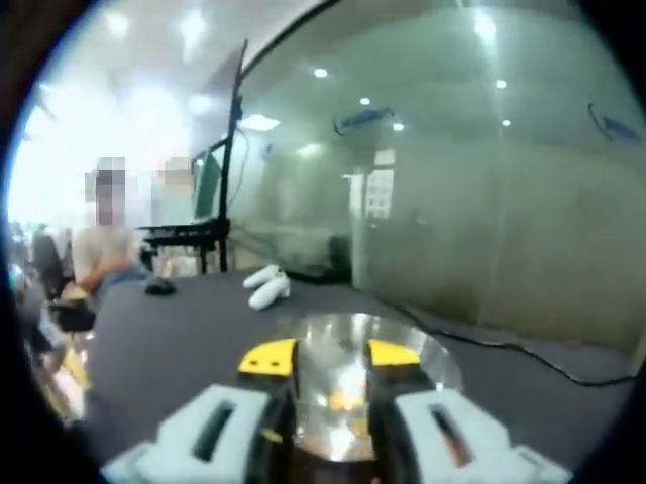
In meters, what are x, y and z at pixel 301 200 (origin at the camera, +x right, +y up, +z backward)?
(-0.119, 0.176, -0.832)

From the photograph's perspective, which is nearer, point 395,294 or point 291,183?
point 395,294

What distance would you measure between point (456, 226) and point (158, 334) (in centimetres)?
66.0

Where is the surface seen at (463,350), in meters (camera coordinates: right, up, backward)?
(0.244, -0.196, -0.298)

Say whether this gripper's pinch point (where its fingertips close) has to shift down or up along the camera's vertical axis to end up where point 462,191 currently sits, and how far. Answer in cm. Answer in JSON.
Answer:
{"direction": "up", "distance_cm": 17.6}

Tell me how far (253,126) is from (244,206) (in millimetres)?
511

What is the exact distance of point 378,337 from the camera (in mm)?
240

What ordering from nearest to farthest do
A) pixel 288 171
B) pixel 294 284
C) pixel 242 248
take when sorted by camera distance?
1. pixel 294 284
2. pixel 288 171
3. pixel 242 248

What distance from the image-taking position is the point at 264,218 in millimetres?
1045

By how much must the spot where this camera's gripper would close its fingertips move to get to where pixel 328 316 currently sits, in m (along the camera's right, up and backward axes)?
(-0.015, -0.038, -0.138)

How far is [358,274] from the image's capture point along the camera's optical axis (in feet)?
2.20

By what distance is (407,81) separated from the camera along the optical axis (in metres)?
0.45

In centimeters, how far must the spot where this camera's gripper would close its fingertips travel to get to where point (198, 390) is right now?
23.2

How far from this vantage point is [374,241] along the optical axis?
611 millimetres

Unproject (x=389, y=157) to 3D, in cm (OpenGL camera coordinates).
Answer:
(16.1, 23.9, -54.0)

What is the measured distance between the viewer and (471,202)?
0.39 m

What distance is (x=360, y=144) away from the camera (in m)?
0.60

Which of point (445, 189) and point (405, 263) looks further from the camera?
point (405, 263)

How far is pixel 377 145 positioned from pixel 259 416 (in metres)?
0.64

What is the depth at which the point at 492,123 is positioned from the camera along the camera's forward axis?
1.044ft

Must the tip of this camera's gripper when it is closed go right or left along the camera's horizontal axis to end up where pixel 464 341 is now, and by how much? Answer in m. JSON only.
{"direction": "right", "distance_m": 0.252}

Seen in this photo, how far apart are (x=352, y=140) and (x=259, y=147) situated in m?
0.67

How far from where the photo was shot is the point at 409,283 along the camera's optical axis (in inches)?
21.19

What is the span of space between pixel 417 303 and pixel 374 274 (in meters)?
0.16

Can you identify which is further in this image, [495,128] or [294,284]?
[294,284]

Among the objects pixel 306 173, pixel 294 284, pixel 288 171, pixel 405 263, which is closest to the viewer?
pixel 405 263

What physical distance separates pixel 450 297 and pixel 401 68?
666mm
